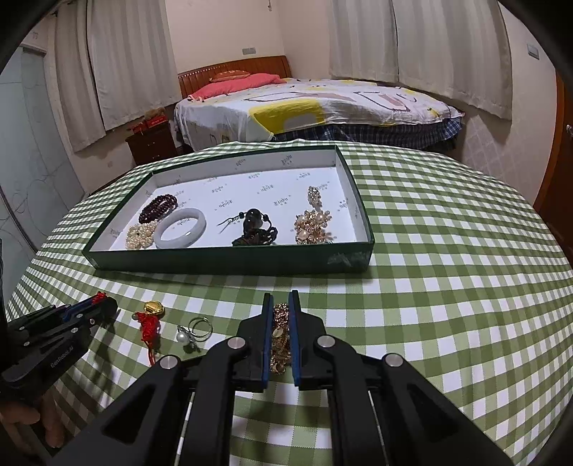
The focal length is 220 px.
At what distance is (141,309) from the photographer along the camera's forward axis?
17.3 cm

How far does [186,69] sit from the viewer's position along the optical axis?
1658mm

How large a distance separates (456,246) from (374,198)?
11.8 cm

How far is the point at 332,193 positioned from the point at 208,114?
2.648 feet

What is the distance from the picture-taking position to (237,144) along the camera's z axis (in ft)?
1.58

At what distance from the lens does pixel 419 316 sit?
13.7cm

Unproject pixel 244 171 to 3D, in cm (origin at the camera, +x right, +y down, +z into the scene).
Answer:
(-5.8, -11.9, 33.7)

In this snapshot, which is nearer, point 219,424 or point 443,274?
point 219,424

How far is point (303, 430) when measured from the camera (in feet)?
0.32

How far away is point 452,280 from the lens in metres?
0.15

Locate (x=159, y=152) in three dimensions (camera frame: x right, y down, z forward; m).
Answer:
(-1.198, -0.925, 1.819)

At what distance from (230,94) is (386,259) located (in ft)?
6.18

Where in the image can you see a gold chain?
(279, 335)

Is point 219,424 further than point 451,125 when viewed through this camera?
No

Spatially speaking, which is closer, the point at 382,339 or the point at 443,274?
the point at 382,339

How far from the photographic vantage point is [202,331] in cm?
15.4

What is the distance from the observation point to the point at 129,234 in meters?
0.24

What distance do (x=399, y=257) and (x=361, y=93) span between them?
0.95m
